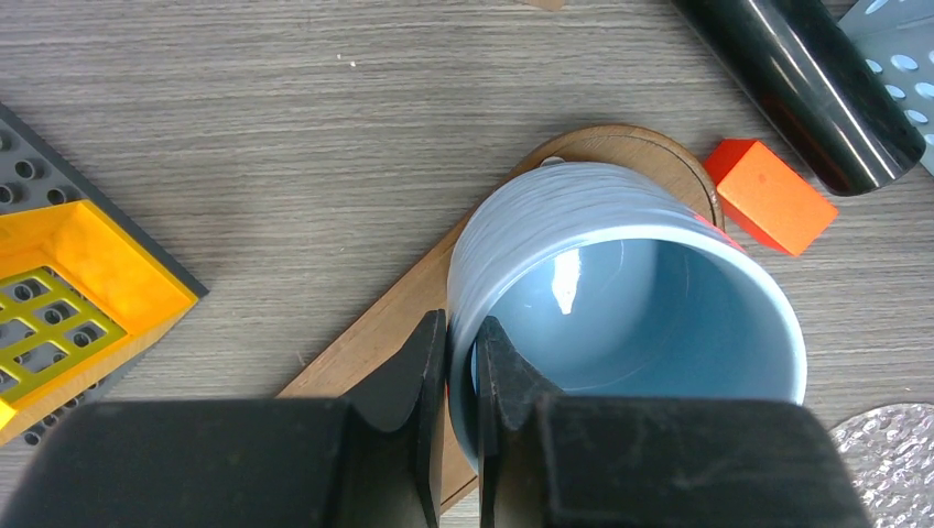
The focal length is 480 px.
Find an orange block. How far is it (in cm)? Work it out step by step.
Position in the image: (769, 196)
Opposite edges: (712, 151), (814, 239)
Span in the image = sqrt((814 - 712)**2 + (239 - 151)**2) = 135 px
Real span ~ 5.6 cm
Distance = focal length * real span / span in the image = 480 * 5.6 / 135 = 19.9 cm
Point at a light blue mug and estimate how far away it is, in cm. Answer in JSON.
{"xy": [617, 296], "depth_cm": 18.9}
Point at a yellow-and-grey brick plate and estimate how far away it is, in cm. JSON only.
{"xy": [66, 296], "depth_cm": 20.8}
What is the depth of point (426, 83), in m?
0.21
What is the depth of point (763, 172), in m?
0.19
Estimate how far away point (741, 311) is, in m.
0.14
